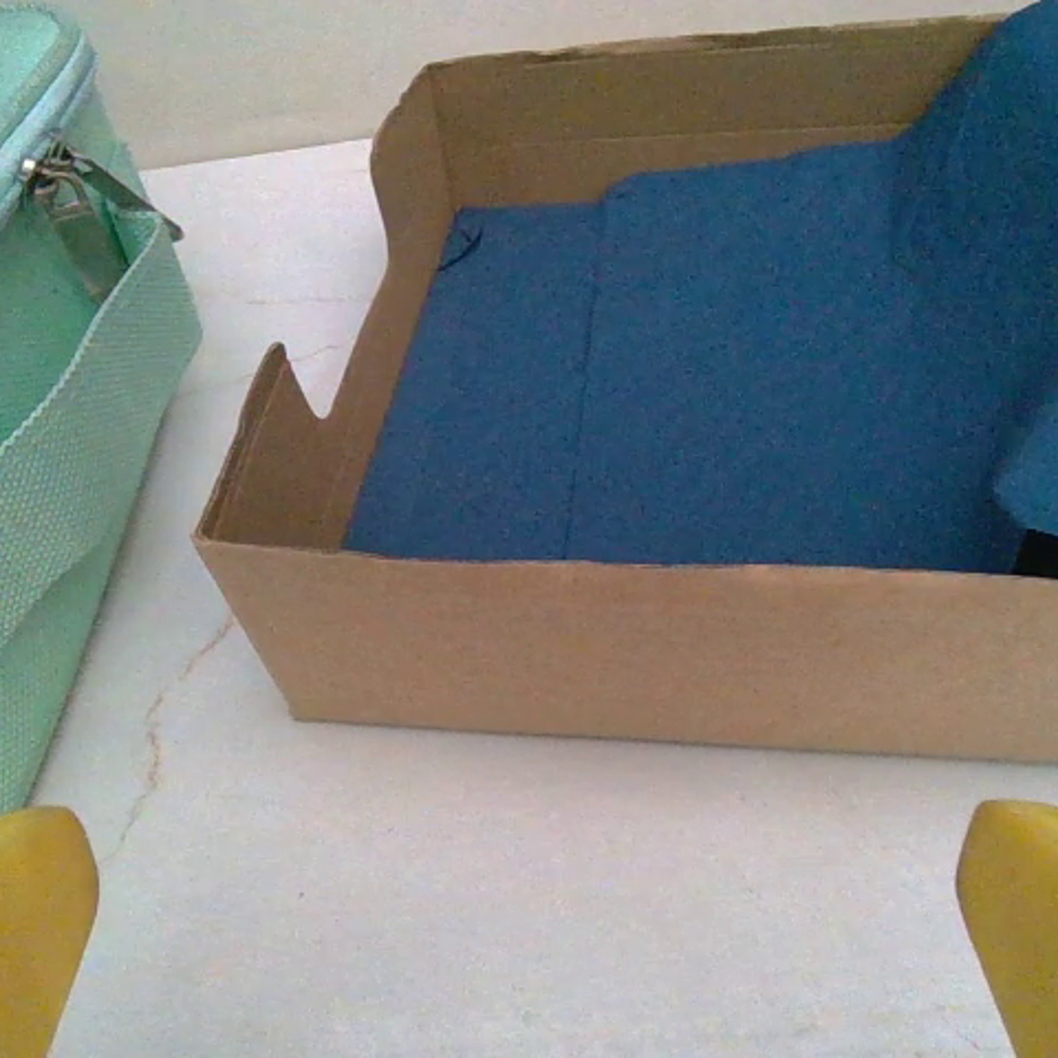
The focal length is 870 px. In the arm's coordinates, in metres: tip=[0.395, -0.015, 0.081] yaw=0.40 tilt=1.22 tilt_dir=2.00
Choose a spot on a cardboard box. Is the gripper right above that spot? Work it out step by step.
Cardboard box: pixel (739, 655)
Spot straight below the gripper: (563, 1022)
Offset right in the picture ≈ 0.034 m
Offset up in the picture ≈ 0.043 m
Picture right, in the arm's axes = (cos(yaw), sin(yaw)) = (cos(0.40), sin(0.40)) = (0.921, 0.389)
Picture up, in the arm's axes = (-sin(yaw), cos(yaw)) = (-0.389, 0.921)
Move = offset right * picture right + offset up * picture up = 0.034 * (0.921, 0.389) + 0.043 * (-0.389, 0.921) = (0.015, 0.053) m
New position = tip + move = (0.395, -0.015) + (0.015, 0.053) = (0.410, 0.038) m
Distance to move = sqrt(0.015^2 + 0.053^2) = 0.055 m
Lined up (within 0.02 m)? 0.055 >= 0.02, so no
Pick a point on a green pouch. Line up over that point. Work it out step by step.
Green pouch: pixel (1, 325)
Spot straight below the gripper: (563, 1022)
Offset right in the picture ≈ -0.105 m
Offset up in the picture ≈ 0.112 m
Picture right, in the arm's axes = (cos(yaw), sin(yaw)) = (cos(0.40), sin(0.40)) = (0.921, 0.389)
Picture up, in the arm's axes = (-sin(yaw), cos(yaw)) = (-0.389, 0.921)
Move = offset right * picture right + offset up * picture up = -0.105 * (0.921, 0.389) + 0.112 * (-0.389, 0.921) = (-0.140, 0.062) m
New position = tip + move = (0.395, -0.015) + (-0.140, 0.062) = (0.255, 0.047) m
Distance to move = sqrt((-0.140)^2 + 0.062^2) = 0.153 m
Lined up before moving (within 0.02 m)? 0.153 >= 0.02, so no
